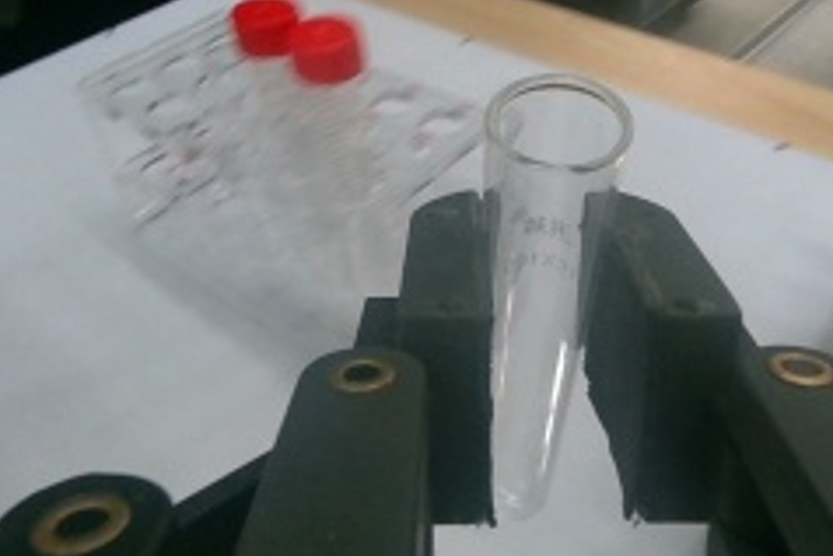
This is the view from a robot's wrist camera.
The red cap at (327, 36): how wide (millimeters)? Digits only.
19
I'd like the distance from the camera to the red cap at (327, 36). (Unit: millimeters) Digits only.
206
